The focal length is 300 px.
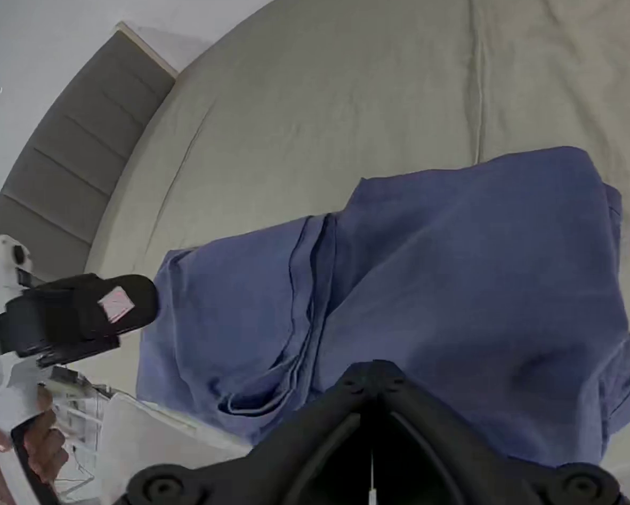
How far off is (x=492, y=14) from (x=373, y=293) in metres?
0.344

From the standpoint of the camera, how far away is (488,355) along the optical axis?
0.123 m

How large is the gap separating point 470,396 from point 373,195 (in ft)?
0.499

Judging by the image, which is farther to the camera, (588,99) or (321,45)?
(321,45)

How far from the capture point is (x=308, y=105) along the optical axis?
13.38 inches

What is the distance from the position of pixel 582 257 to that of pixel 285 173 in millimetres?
269

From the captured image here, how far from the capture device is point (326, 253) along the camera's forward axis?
8.91 inches

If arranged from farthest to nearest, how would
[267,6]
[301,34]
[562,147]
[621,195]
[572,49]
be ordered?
[267,6]
[301,34]
[572,49]
[562,147]
[621,195]

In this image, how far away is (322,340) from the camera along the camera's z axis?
197mm

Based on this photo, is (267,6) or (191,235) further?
(267,6)

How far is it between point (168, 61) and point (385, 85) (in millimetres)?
1272

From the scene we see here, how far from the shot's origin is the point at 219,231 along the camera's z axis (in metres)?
0.337

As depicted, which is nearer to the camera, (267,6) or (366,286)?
(366,286)

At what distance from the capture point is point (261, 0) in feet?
2.757

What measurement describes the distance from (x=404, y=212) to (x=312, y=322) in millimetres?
99

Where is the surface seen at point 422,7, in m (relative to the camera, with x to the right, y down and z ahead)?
(0.134, -0.341, 0.311)

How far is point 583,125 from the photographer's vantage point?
0.474 feet

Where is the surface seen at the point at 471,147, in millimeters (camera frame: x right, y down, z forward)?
(114, -78, 194)

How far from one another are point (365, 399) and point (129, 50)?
1.417m

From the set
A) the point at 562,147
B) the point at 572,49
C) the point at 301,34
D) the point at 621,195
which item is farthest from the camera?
the point at 301,34

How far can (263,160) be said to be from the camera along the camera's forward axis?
0.343m

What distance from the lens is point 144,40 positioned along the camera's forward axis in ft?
3.190

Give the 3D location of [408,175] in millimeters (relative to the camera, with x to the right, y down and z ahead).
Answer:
(68, -57, 211)
